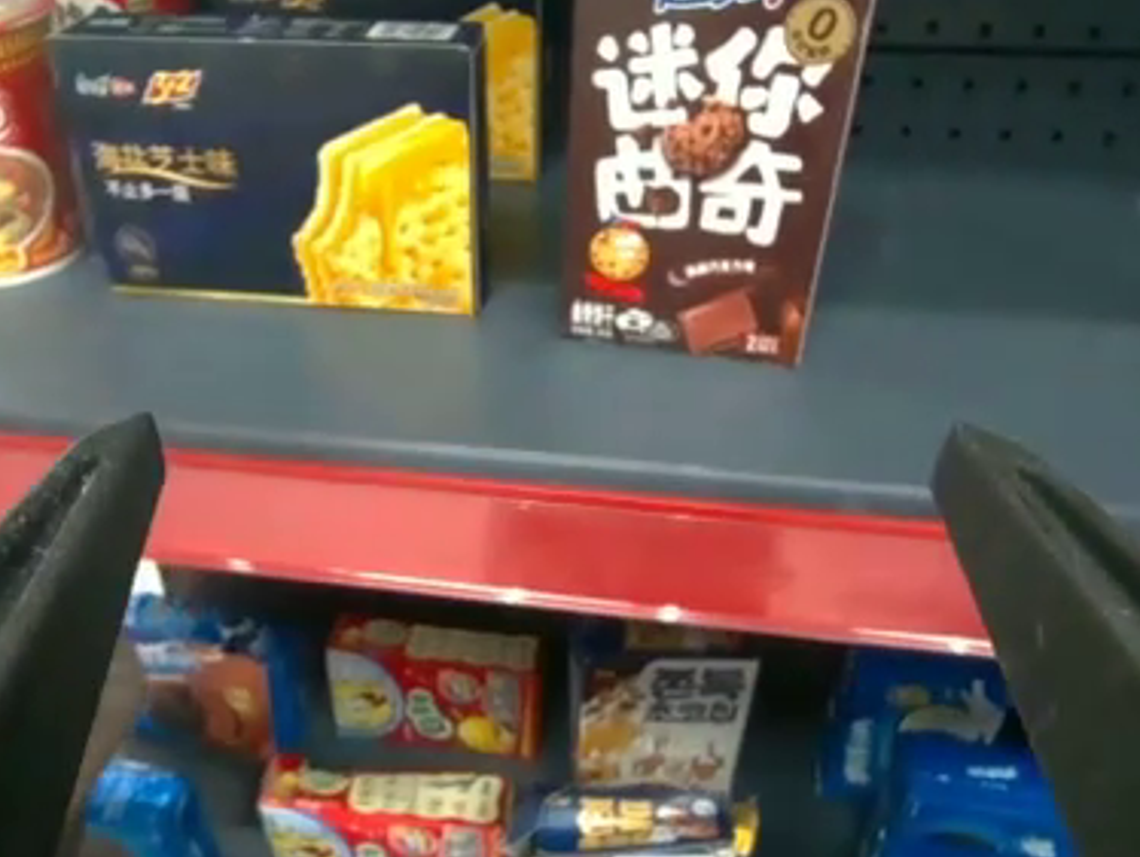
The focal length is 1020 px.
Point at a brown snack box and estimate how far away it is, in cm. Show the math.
Pixel: (723, 35)
Edge pixels: (572, 143), (839, 156)
Apparent span = sqrt((839 - 572)^2 + (156 - 143)^2) = 267 px
Actual span: about 8.4 cm
Depth = focal length * actual span / apparent span = 1020 * 8.4 / 267 = 32.1 cm
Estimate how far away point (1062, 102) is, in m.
0.488
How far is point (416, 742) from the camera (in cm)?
68.1
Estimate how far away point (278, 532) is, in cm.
33.2
